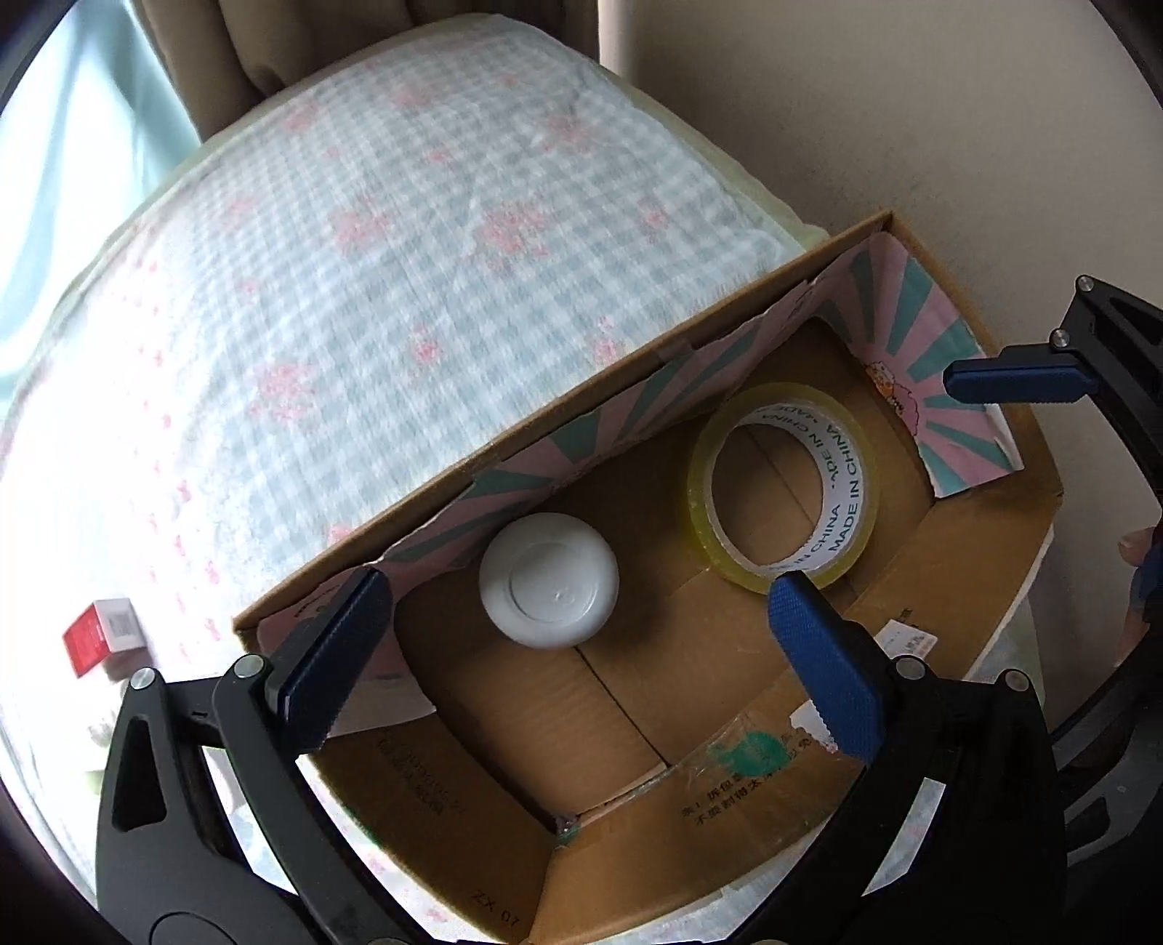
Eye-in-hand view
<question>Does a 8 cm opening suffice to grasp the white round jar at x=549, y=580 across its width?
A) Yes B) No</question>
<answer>A)</answer>
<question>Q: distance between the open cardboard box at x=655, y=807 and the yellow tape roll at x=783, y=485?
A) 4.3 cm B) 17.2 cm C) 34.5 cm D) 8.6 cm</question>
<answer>B)</answer>
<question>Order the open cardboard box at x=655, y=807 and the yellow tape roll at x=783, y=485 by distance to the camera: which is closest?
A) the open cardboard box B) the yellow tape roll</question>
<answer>A)</answer>
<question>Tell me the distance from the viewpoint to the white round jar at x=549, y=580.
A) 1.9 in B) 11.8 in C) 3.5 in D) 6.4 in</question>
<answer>D)</answer>
